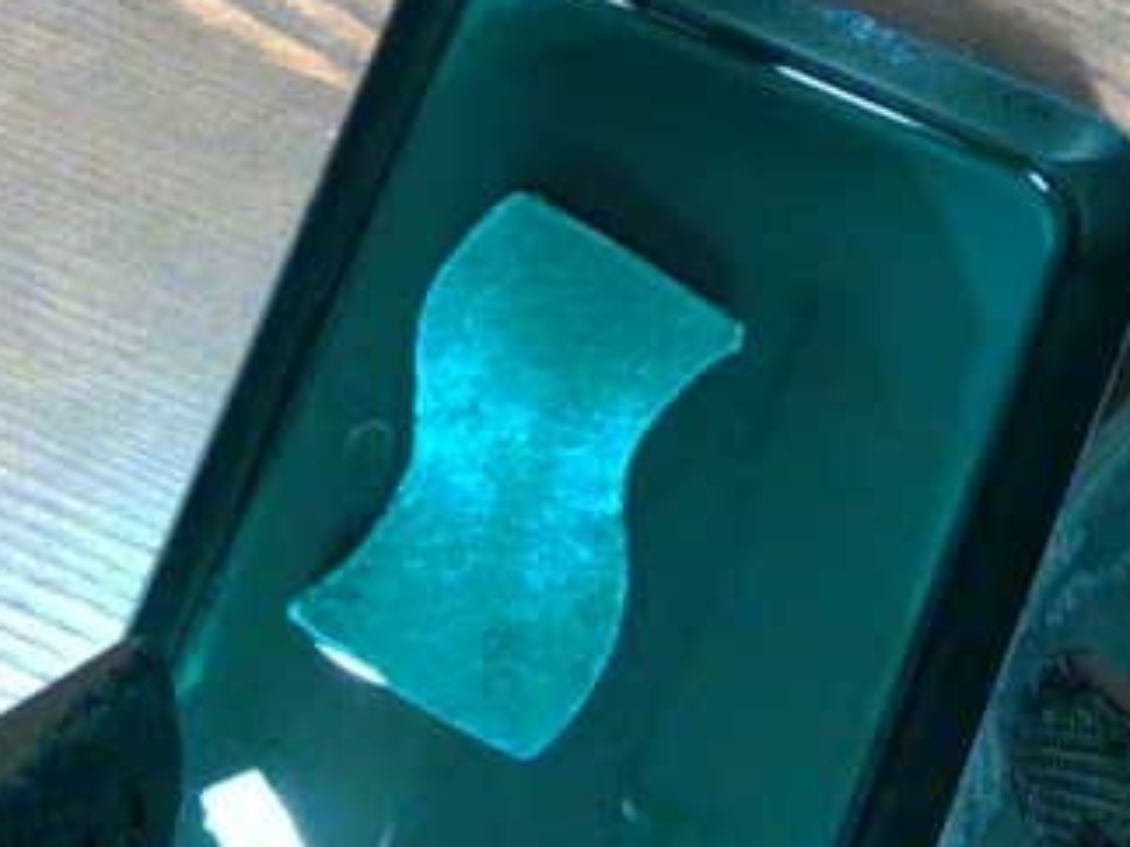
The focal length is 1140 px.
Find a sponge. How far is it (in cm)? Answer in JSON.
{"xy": [512, 477], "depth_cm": 26.7}
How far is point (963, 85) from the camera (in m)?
0.277
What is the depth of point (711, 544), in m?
0.291
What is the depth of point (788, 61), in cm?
29.7
